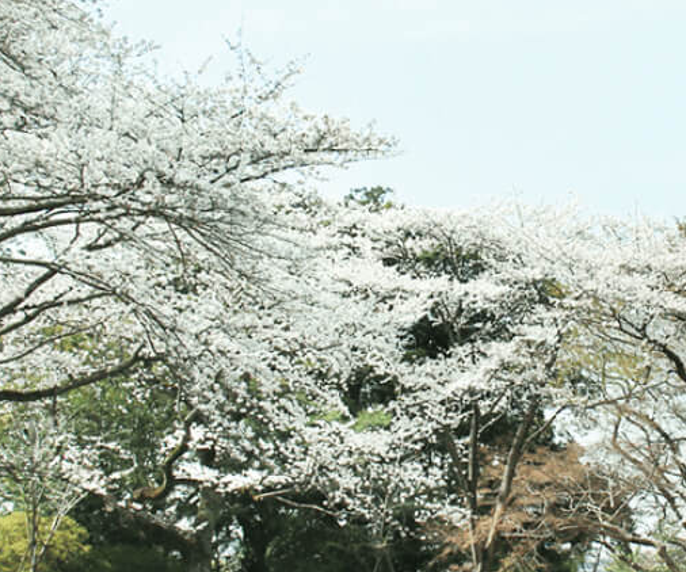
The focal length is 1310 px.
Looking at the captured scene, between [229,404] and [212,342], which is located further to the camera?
[229,404]

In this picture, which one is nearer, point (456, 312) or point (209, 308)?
point (209, 308)

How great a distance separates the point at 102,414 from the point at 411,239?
9494 millimetres

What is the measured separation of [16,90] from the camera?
14861mm

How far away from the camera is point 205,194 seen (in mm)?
14111

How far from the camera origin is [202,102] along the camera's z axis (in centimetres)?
1707

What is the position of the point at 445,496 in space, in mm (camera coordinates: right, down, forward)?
(2699, 5561, 34108)

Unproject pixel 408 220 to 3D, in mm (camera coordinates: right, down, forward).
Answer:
(1767, -1744, 34981)

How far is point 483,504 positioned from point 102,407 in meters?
10.3

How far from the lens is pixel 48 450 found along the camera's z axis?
93.1 ft

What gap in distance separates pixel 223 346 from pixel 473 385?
1711 cm

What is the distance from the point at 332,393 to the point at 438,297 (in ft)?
39.6

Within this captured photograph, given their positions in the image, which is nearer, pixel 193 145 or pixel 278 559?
pixel 193 145

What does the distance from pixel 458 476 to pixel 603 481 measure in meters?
4.02

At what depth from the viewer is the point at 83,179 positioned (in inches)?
564

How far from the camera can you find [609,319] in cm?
3183

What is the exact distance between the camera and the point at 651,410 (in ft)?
112

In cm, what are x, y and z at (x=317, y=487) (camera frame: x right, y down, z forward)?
(-56, 456, 2938)

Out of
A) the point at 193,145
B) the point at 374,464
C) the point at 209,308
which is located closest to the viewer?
the point at 193,145

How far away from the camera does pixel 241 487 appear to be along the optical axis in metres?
32.5

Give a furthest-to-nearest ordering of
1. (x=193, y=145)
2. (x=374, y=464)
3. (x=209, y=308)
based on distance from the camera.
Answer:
(x=374, y=464) > (x=209, y=308) > (x=193, y=145)

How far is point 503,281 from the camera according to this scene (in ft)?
111

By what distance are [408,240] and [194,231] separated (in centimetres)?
2175
